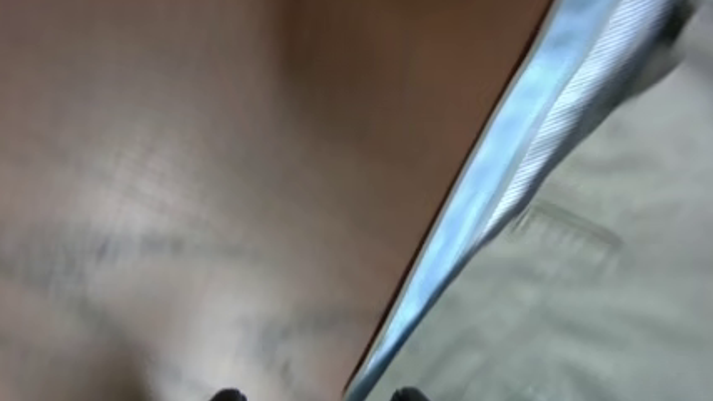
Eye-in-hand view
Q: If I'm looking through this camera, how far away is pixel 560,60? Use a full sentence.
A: From the look of it, pixel 560,60 is 8.1 inches from the camera.
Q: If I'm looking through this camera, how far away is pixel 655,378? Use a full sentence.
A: From the look of it, pixel 655,378 is 10.3 inches from the camera.
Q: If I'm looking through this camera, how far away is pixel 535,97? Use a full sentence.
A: From the look of it, pixel 535,97 is 8.2 inches from the camera.
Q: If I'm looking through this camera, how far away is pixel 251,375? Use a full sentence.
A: From the look of it, pixel 251,375 is 8.8 inches from the camera.
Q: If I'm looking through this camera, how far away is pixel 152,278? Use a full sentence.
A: From the look of it, pixel 152,278 is 8.0 inches from the camera.
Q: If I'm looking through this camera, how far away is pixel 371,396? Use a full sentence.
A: From the look of it, pixel 371,396 is 9.4 inches from the camera.
